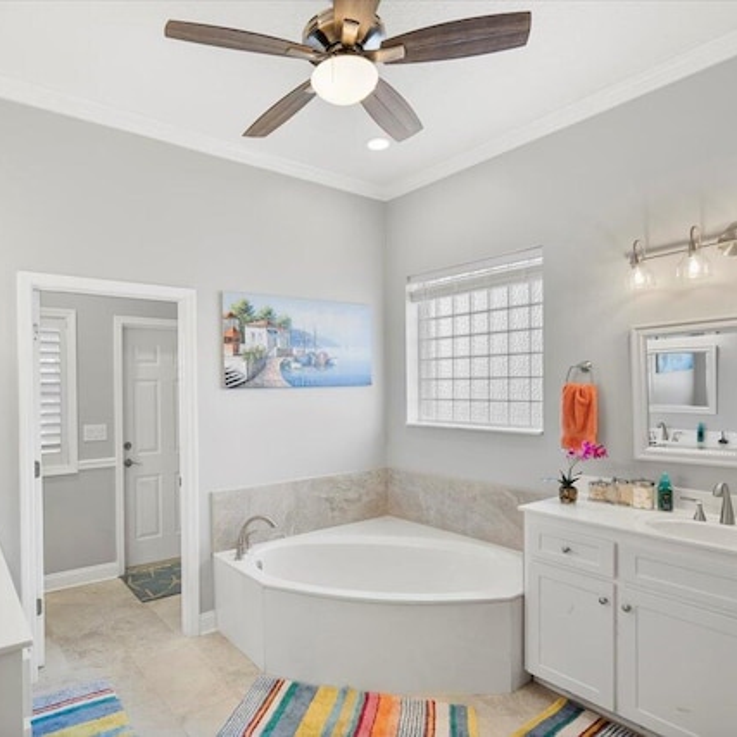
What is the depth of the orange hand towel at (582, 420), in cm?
290.2
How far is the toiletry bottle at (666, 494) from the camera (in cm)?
252.3
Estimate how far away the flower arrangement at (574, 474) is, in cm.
279.5
